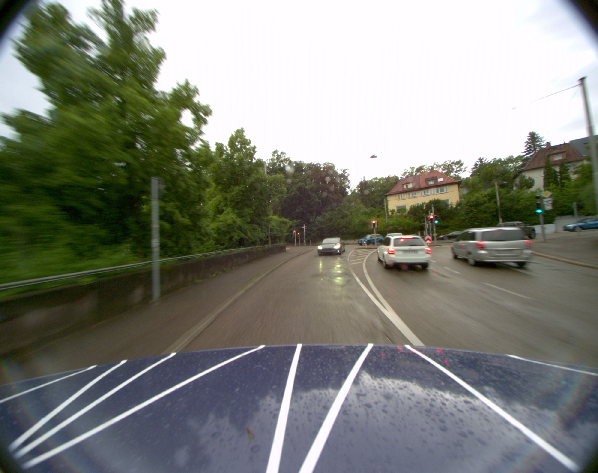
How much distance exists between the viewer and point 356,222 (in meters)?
45.8

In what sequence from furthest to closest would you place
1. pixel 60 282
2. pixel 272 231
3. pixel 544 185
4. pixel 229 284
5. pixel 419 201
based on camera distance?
pixel 419 201
pixel 544 185
pixel 272 231
pixel 229 284
pixel 60 282

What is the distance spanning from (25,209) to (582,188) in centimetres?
2690

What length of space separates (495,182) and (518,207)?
6.13 metres

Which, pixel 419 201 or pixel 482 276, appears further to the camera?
pixel 419 201

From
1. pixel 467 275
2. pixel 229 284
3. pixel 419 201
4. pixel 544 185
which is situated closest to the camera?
pixel 229 284

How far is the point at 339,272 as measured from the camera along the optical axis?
9983mm

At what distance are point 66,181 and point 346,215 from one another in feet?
169

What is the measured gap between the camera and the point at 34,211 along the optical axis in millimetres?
4595

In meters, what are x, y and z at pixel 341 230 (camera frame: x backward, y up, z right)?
(-47.11, 1.78, 9.28)

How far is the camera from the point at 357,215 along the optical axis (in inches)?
1940

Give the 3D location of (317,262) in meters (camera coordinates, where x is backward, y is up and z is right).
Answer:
(-14.08, -1.56, 1.16)

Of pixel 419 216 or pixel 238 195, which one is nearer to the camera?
pixel 238 195

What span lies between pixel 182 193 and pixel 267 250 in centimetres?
946

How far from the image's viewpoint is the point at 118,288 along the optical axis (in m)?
4.31

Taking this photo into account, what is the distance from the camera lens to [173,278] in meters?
6.15

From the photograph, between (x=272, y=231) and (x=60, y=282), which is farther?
(x=272, y=231)

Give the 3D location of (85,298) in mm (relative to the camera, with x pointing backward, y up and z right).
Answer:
(-3666, -1030, -3755)

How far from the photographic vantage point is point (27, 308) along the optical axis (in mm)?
2927

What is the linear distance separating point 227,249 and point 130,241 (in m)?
6.79

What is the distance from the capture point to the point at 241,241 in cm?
1576

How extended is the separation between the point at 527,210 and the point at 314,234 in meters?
36.7

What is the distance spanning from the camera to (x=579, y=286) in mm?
6330
